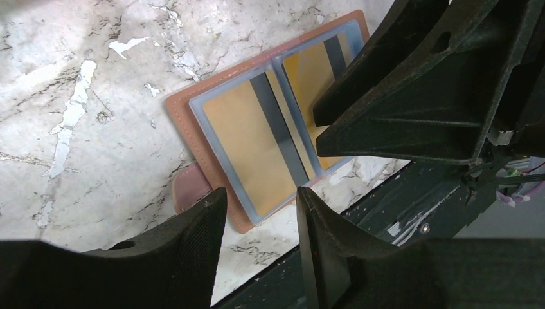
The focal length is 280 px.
1. What is the distance between the camera and the point at [507, 166], in cm?
About 34.8 centimeters.
2. In this photo, does the point at [121, 227] lie less than 8 centimeters from the point the shot was taken from? (yes/no)
No.
3. How far away from the viewer does the point at [324, 78] sit, in cm?
About 19.9 centimeters.
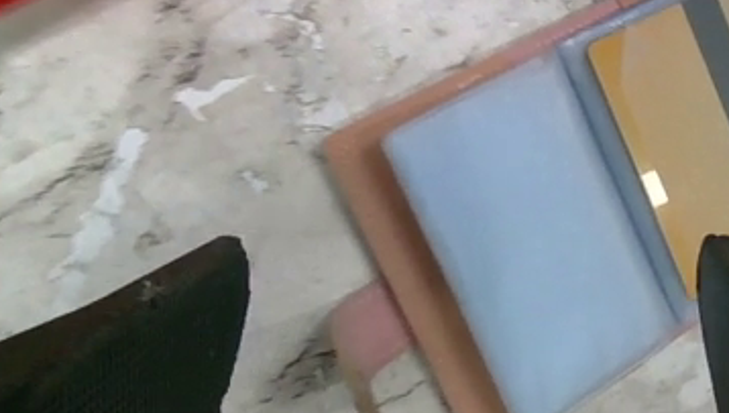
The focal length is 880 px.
4. What is the distance between the camera and the point at [485, 318], in cm?
About 23.8 centimeters.
5. In this photo, does the point at [565, 184] lie less than 60 centimeters from the point the shot was taken from? (yes/no)
Yes.
6. How far away from the viewer does the point at [100, 114] sit, in cm?
About 23.1 centimeters.
